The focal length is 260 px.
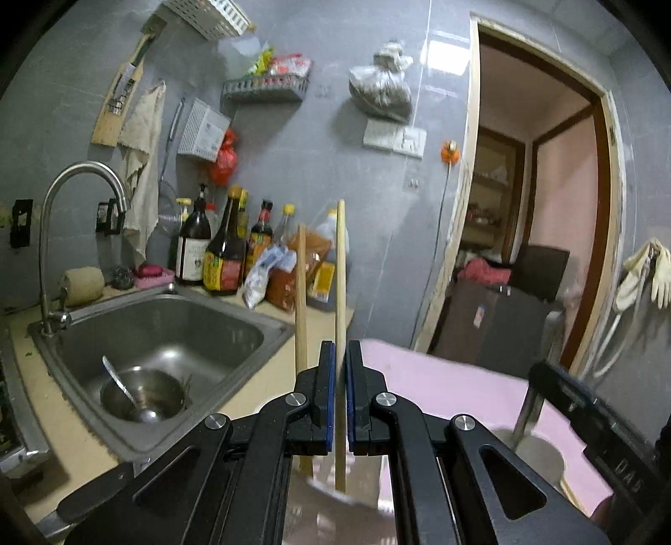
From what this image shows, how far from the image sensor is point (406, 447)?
0.057m

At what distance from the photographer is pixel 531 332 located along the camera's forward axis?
0.994m

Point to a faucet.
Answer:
[85,167]

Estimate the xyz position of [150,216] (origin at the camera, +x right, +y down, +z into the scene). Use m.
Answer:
(-0.423, -0.152, 0.459)

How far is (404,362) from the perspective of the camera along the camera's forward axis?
1.482 ft

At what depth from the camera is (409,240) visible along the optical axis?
682 millimetres

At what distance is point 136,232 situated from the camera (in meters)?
0.434

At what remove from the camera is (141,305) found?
17.44 inches

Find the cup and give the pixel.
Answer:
(541, 457)

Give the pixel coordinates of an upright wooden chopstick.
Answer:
[340,273]

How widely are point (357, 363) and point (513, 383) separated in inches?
20.25

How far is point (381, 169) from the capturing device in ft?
2.161

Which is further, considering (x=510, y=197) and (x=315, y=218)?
(x=510, y=197)

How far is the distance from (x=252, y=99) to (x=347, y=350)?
85.8cm

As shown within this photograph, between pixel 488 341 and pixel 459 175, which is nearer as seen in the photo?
pixel 459 175

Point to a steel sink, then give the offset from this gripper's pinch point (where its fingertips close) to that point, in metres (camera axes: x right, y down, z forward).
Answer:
[234,319], offset (-0.213, 0.041, 0.374)

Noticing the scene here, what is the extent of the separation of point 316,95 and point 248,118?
0.239 metres

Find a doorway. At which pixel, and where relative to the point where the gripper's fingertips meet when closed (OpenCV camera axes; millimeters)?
(545, 210), offset (1434, -535, 1151)

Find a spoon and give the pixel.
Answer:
[121,381]

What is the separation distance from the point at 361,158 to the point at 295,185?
0.206 meters

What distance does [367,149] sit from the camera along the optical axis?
654 mm

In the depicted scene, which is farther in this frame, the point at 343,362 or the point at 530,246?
the point at 530,246

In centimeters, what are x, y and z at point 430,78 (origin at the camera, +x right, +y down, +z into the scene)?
(29.0, -63.7, 57.4)
